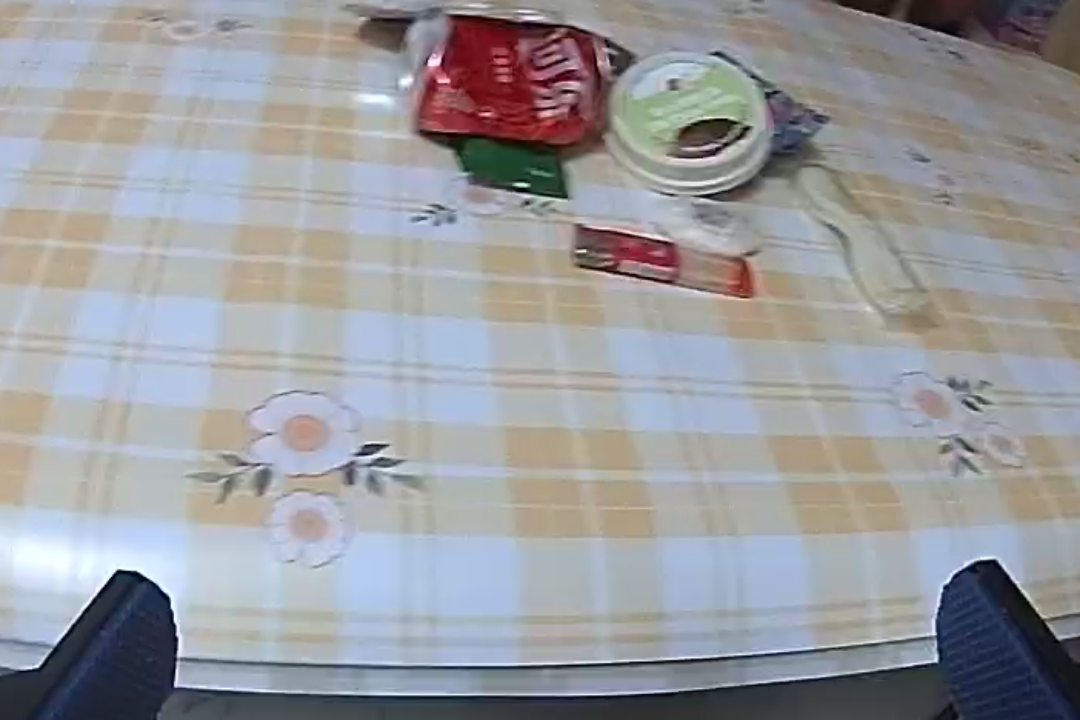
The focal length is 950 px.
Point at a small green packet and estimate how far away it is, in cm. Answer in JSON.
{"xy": [499, 163], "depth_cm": 45.0}
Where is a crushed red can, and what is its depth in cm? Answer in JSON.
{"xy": [482, 73], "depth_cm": 46.5}
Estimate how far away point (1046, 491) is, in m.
0.37
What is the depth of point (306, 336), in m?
0.35
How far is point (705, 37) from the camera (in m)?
0.65
